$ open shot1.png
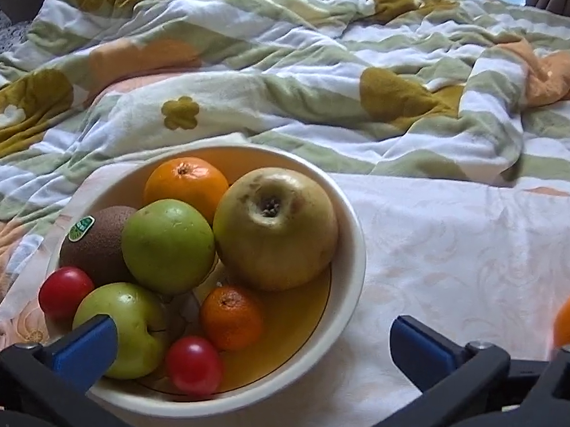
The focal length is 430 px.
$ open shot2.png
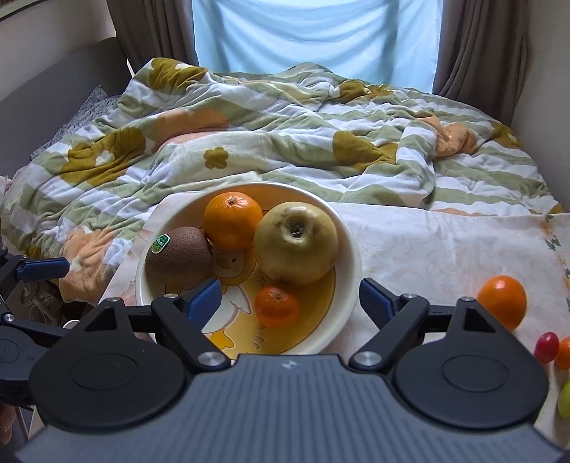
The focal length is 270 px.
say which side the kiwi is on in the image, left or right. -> left
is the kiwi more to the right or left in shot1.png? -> left
